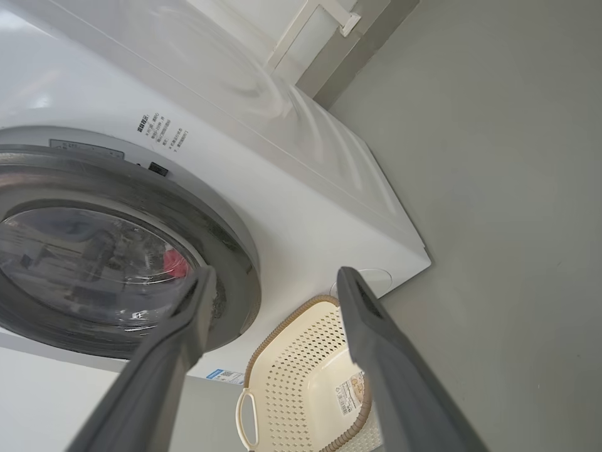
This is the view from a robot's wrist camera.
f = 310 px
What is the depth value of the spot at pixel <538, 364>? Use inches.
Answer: 15.5
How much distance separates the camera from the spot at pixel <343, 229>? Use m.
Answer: 0.445
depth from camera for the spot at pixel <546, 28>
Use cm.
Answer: 56.0
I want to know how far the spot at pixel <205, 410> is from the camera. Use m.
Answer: 0.930
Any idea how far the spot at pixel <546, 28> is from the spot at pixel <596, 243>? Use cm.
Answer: 40.6
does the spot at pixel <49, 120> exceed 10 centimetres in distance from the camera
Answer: yes
